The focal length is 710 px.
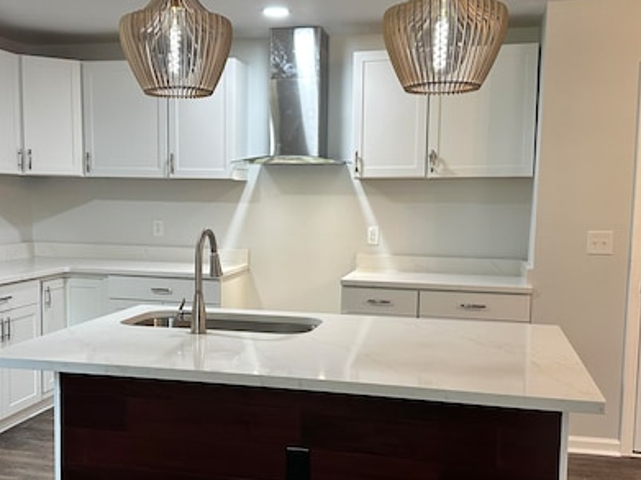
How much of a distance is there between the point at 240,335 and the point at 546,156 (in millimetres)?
2126

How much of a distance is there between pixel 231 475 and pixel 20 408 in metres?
2.38

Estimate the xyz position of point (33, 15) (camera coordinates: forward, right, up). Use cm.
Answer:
(405, -165, 129)

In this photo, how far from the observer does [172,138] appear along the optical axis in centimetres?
446

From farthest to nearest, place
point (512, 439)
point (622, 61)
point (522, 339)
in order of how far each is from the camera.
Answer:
1. point (622, 61)
2. point (522, 339)
3. point (512, 439)

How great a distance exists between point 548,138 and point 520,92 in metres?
0.34

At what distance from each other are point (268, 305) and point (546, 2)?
241cm

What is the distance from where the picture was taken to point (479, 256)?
4367mm

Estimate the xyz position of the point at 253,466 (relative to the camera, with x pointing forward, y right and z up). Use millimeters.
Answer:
(2097, -203, -681)

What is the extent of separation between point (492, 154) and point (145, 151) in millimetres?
2123

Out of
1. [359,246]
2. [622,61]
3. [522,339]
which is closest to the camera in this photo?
[522,339]

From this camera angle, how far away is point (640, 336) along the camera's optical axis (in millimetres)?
3754

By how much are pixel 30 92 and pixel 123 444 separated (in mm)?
2952

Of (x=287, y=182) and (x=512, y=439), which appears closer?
(x=512, y=439)

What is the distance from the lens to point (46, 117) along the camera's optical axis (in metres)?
4.43

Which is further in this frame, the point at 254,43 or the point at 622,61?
the point at 254,43

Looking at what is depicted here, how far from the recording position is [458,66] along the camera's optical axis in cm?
195

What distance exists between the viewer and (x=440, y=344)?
92.0 inches

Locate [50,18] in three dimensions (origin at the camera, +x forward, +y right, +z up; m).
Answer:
(4.13, -1.58, 1.29)

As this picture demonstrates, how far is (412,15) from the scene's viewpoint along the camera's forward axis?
6.35ft

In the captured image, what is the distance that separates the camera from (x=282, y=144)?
4183mm

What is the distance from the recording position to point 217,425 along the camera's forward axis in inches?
83.0
